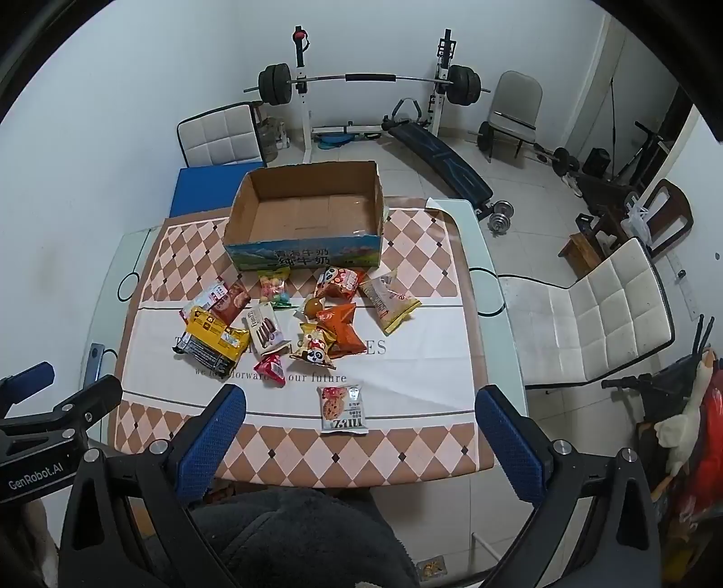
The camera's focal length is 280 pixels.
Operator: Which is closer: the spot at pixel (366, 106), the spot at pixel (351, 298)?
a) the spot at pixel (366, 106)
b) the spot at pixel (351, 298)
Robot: b
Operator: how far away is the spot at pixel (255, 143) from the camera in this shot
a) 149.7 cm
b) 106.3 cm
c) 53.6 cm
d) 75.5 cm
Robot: b
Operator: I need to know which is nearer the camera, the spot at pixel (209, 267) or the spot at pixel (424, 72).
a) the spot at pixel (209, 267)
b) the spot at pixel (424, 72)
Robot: a
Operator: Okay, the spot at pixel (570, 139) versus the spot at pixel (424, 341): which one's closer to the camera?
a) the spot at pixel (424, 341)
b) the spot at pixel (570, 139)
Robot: a
